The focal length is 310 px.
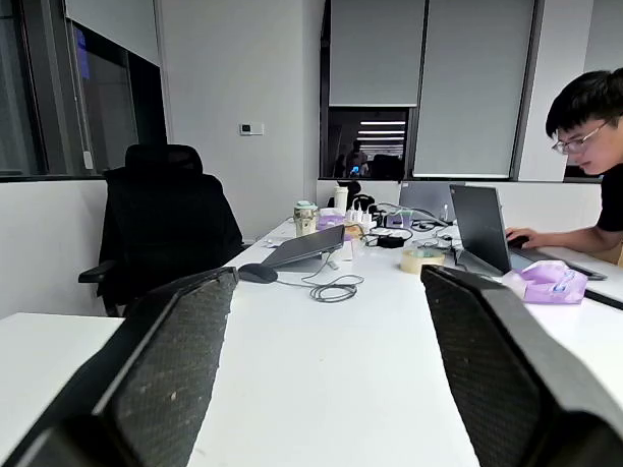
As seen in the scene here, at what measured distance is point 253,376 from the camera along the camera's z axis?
1.247 ft

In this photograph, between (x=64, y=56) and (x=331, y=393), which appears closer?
(x=331, y=393)

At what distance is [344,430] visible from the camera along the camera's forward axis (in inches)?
11.67

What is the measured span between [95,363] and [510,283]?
0.77 m

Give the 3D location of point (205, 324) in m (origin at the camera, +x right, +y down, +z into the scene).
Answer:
(-0.027, 0.023, 0.079)

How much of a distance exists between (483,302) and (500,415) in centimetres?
2.2

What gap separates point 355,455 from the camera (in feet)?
0.88

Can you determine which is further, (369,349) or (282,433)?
(369,349)

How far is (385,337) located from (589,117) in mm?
855

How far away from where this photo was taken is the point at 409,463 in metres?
0.26

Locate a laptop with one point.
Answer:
(484,228)

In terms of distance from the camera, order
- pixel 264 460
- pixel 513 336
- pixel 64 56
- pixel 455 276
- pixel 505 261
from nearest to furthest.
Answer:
pixel 513 336 → pixel 455 276 → pixel 264 460 → pixel 505 261 → pixel 64 56

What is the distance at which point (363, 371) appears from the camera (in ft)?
1.28

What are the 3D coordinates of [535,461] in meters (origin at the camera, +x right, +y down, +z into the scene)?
(0.038, 0.038, 0.048)

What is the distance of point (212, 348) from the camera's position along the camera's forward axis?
8.2 centimetres

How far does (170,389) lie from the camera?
6.2cm

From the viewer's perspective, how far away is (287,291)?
67.4 cm

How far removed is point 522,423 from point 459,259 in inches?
38.26
